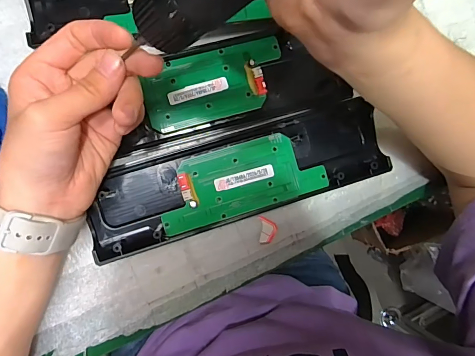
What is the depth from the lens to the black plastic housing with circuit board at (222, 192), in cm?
29.0
